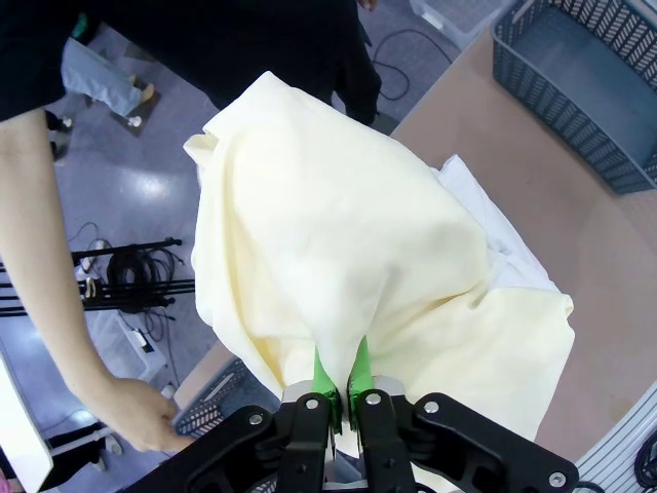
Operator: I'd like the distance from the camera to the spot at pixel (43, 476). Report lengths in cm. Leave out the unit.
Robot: 92.0
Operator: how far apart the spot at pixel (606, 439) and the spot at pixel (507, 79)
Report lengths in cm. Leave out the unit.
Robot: 58.6
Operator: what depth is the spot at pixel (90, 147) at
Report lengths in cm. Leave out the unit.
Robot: 201.2
